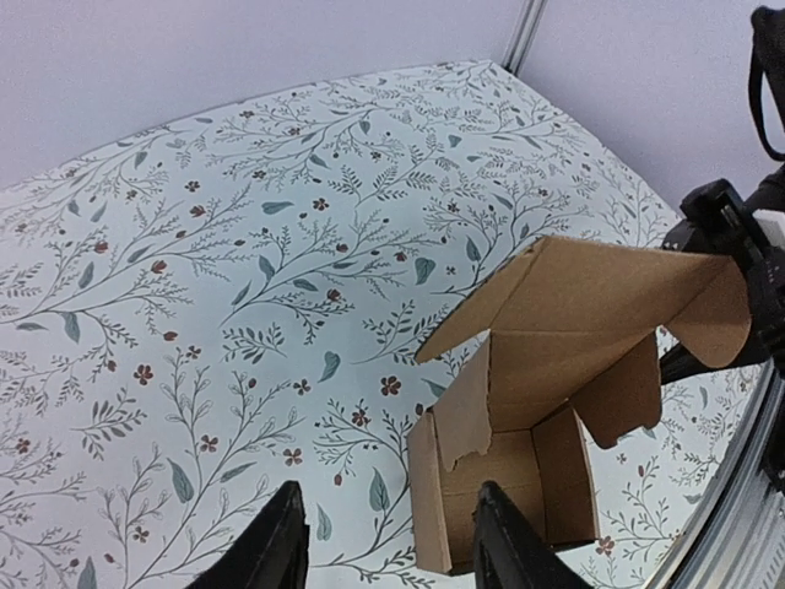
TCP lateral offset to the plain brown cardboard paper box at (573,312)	right 3 in
